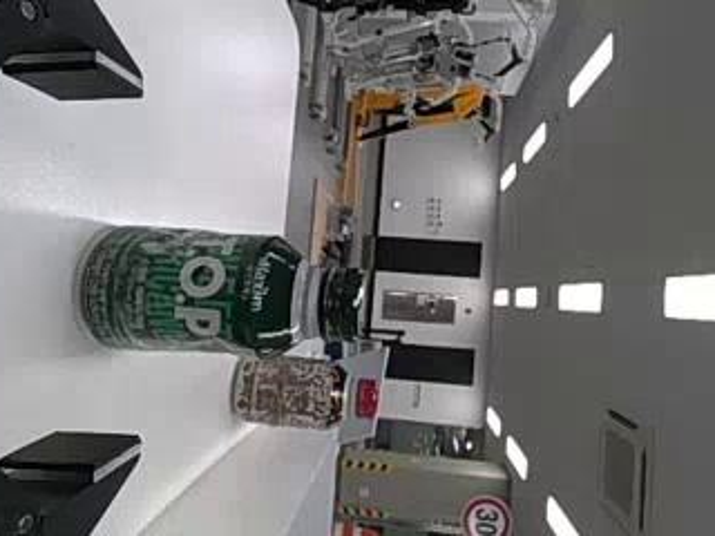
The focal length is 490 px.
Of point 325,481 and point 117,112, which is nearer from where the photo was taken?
point 117,112

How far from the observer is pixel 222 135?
1.273ft

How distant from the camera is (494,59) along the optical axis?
3.32 meters

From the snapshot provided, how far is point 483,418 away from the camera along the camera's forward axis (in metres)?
6.88

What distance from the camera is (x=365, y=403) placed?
45.5 cm

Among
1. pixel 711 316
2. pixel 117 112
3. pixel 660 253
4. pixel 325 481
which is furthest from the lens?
pixel 660 253

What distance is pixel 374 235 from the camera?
7327mm

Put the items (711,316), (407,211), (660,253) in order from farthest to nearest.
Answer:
(407,211) → (660,253) → (711,316)

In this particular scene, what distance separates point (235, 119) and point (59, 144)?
211mm

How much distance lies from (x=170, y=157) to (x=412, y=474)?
6.42 m

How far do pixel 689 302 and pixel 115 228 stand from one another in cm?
325.7

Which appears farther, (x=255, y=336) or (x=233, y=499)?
(x=233, y=499)

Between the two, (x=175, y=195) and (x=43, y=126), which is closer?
(x=43, y=126)

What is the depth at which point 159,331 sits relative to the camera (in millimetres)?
231

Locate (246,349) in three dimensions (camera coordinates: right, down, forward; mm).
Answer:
(-53, 39, 234)

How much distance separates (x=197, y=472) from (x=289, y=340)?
0.762 feet

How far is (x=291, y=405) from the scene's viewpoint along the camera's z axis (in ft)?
1.46

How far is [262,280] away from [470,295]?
6990 millimetres

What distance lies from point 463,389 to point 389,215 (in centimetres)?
278.0

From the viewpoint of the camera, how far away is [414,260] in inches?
282.23

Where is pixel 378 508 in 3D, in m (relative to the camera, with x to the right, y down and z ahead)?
(0.277, 3.088, 6.190)

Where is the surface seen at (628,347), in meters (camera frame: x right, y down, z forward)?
(1.953, 0.572, 3.404)

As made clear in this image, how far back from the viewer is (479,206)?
702.4 cm
